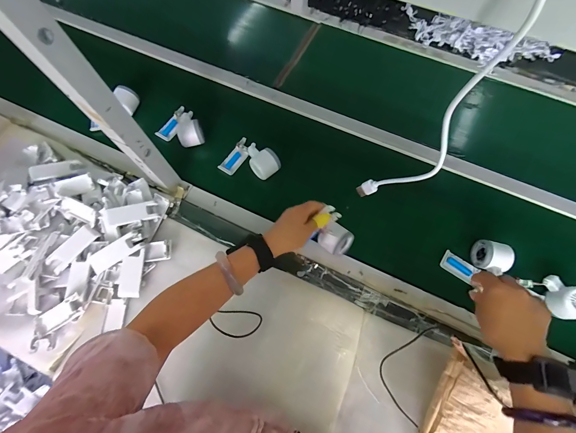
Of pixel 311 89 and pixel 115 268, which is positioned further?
pixel 311 89

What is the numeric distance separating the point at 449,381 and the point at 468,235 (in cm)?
41.8

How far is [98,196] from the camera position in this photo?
0.576m

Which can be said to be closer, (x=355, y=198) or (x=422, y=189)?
(x=422, y=189)

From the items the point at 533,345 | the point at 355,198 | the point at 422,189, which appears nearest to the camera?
the point at 533,345

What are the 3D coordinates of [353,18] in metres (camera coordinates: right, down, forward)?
(0.203, -0.611, 0.846)

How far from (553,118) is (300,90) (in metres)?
1.006

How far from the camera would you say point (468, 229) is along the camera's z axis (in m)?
0.710

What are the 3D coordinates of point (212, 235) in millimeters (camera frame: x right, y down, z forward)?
(-169, 43, 611)

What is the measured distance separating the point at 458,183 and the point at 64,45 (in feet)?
2.766

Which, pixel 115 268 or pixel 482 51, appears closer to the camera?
pixel 115 268

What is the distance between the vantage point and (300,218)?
0.454m

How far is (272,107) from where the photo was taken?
2.456 ft

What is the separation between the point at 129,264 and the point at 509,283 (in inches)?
25.23

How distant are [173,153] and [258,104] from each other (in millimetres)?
256

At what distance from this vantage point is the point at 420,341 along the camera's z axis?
51.6 centimetres

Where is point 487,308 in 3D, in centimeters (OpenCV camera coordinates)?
(26.6, 12.2, 36.6)

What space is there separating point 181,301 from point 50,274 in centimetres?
33.6

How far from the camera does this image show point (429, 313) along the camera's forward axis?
0.543 metres

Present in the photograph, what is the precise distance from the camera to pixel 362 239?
34.32 inches

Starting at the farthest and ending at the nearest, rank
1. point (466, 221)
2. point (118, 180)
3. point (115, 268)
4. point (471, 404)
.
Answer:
point (466, 221) > point (118, 180) > point (115, 268) > point (471, 404)

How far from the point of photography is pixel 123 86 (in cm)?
69.6

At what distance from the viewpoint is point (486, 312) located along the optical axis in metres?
0.367
